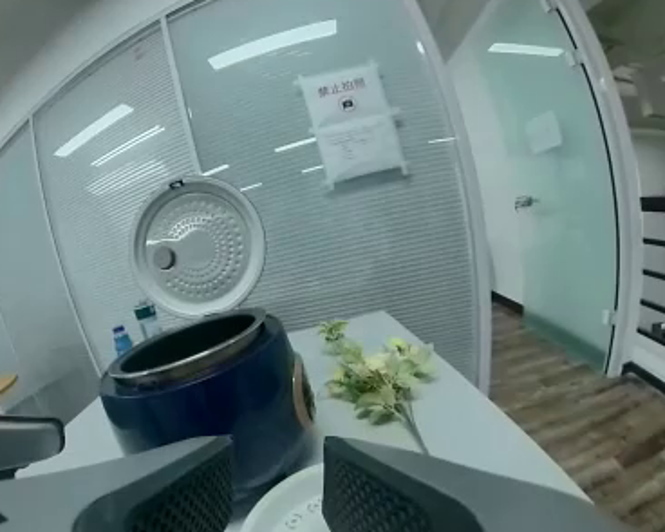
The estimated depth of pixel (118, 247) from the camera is 1.15 m.
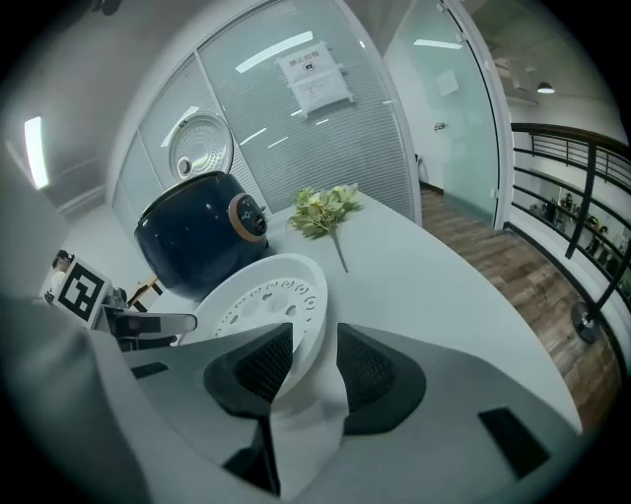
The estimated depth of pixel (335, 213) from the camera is 0.35 m.
